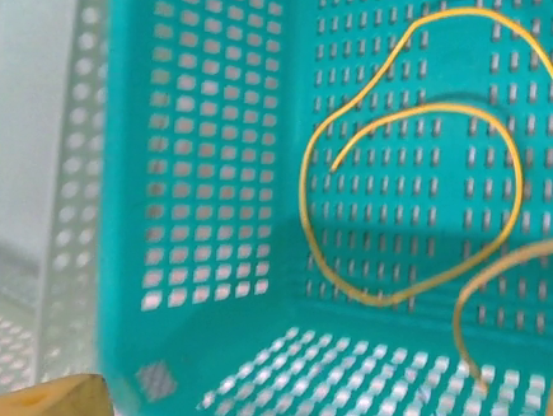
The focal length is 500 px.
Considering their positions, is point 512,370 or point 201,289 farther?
point 201,289

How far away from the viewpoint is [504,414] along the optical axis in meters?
0.187

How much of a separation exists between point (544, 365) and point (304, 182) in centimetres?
15.1

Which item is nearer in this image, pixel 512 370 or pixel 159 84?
pixel 512 370

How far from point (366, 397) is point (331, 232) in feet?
0.323

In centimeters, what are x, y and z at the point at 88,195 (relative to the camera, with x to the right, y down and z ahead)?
(-11.5, -0.8, 32.0)

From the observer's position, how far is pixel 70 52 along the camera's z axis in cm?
29.1

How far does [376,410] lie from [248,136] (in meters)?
0.154

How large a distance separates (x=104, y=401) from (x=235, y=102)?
198 millimetres

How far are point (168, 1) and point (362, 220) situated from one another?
14.5 cm

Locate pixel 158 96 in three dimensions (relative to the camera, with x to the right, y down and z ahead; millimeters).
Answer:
(-54, -52, 239)

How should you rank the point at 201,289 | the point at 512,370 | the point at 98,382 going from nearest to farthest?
the point at 98,382 < the point at 512,370 < the point at 201,289

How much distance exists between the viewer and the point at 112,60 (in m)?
0.232

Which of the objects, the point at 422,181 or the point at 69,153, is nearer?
the point at 422,181

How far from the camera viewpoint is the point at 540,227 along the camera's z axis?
8.59 inches

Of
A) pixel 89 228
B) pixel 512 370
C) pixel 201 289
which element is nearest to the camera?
pixel 512 370

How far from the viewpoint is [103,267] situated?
234 mm

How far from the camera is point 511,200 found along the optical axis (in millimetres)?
226

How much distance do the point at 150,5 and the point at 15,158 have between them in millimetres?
296

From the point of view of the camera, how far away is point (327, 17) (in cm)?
28.4

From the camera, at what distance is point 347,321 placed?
0.274 meters

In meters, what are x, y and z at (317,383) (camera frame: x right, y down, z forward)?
(0.019, 0.079, 0.225)

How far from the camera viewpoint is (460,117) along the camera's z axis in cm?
24.0
